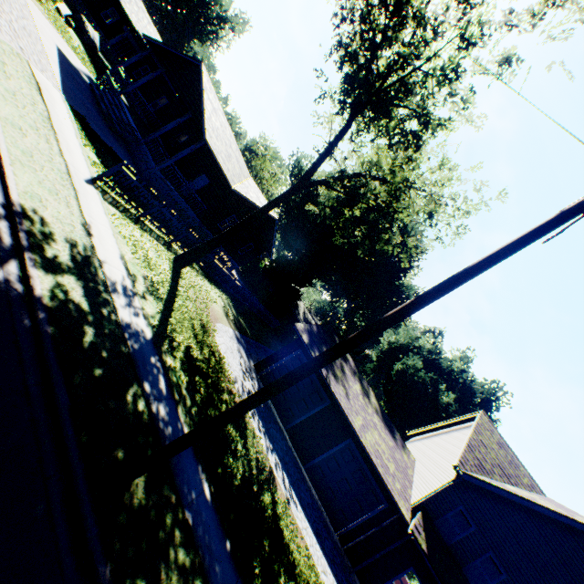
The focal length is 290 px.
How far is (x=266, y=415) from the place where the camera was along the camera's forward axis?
1470 cm

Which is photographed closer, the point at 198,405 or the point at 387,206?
the point at 198,405

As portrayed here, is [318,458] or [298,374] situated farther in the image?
[318,458]

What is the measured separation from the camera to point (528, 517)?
13.7m

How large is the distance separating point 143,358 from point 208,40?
98263 mm

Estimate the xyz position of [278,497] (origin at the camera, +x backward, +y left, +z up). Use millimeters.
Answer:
(-10367, 470, -7306)

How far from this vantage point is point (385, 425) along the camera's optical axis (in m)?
18.7

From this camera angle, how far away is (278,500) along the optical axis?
1023 centimetres

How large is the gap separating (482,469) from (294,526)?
11.4 metres

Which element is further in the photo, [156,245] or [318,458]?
[318,458]

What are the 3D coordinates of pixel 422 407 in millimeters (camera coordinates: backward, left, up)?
(-44281, -19719, -17505)

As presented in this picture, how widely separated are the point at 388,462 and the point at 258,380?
8.17 metres

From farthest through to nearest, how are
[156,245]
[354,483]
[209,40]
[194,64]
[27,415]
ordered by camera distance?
[209,40] → [194,64] → [354,483] → [156,245] → [27,415]

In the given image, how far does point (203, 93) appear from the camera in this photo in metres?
17.4

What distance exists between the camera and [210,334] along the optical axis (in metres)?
13.4

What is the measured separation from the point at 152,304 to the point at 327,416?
11407 mm

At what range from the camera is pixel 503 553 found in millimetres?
13430

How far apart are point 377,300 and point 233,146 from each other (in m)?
34.3

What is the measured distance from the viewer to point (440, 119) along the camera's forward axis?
12.6m

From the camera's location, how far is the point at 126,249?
32.7 ft

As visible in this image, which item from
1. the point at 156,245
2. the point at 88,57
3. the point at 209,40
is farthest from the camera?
the point at 209,40

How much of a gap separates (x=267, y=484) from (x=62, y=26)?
30356 mm

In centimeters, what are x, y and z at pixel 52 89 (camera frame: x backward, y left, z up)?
(-1141, 936, 790)
